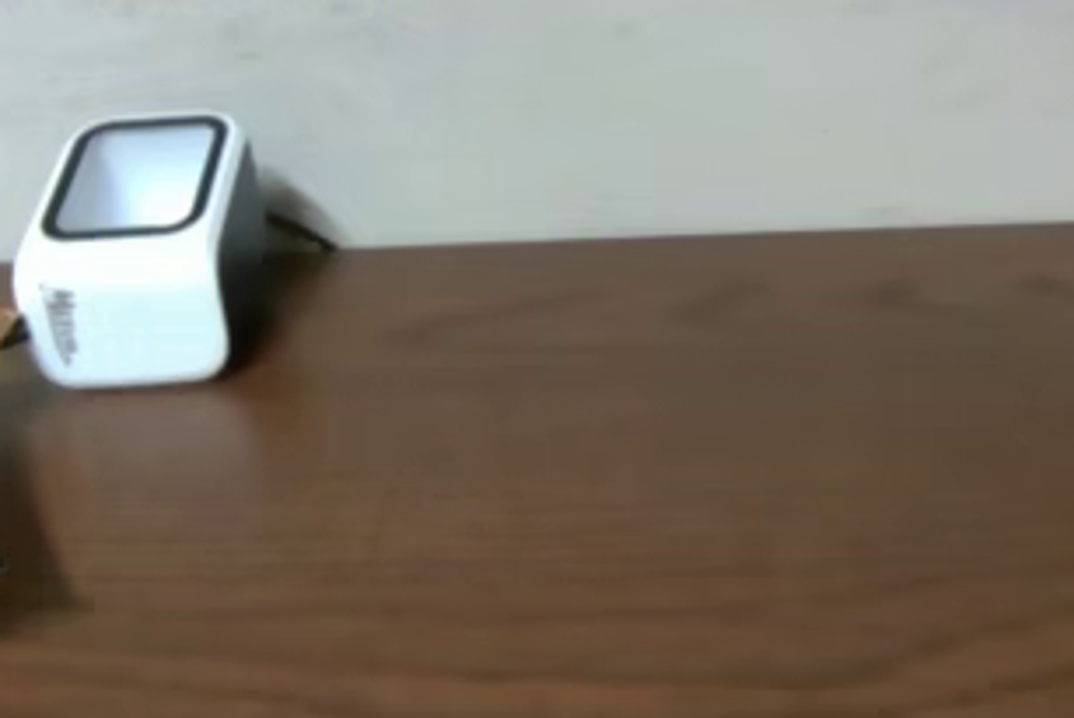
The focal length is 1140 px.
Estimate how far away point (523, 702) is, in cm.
32.6
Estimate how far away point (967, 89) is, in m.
0.56
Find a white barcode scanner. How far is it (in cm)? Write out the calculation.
Location: (145, 243)
Endpoints: (19, 250), (264, 250)
Size in pixels = 264 - 19 = 245 px
True size ≈ 10.3 cm
Depth = focal length · true size / size in pixels = 1140 · 10.3 / 245 = 47.9 cm
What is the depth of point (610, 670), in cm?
33.5
